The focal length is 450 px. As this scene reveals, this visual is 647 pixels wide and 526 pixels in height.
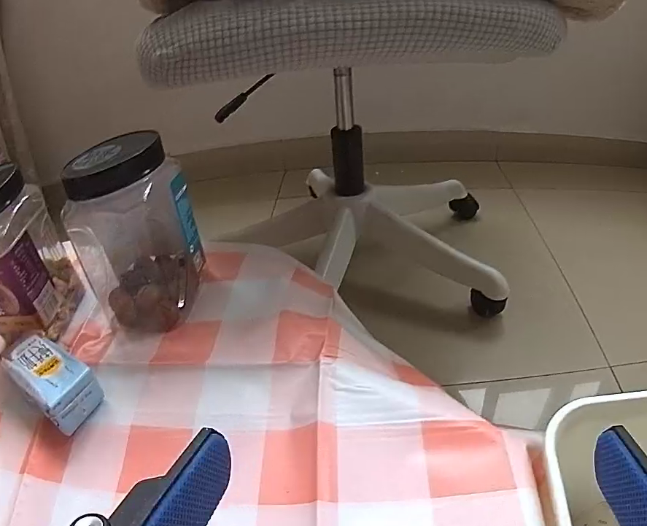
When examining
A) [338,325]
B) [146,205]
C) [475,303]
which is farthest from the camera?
[475,303]

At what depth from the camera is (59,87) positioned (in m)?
1.09

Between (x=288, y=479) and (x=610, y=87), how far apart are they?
1301 mm

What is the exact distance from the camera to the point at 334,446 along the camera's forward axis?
273 millimetres

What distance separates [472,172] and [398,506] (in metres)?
1.05

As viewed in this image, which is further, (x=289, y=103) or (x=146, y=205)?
(x=289, y=103)

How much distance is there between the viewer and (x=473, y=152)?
3.906ft

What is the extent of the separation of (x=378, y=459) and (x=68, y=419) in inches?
9.43

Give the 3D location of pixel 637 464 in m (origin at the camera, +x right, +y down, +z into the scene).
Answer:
(0.066, 0.043, 0.072)

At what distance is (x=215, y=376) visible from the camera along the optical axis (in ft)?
1.12

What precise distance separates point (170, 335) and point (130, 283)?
5.8 centimetres

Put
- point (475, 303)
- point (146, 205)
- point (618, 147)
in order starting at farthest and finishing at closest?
1. point (618, 147)
2. point (475, 303)
3. point (146, 205)

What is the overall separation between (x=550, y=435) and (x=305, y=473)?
0.538 ft

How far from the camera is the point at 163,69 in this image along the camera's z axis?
36.7 centimetres

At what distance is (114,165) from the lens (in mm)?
314

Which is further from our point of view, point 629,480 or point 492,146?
point 492,146

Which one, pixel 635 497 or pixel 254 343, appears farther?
pixel 254 343

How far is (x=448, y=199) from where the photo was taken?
0.91 m

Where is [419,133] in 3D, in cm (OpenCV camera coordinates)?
(25.2, -36.0, 118.2)

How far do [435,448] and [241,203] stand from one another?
0.96 metres

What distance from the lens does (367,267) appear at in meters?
0.85

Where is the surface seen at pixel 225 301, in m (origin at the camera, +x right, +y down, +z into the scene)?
(-0.092, 0.034, 0.413)

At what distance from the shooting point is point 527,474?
242 millimetres
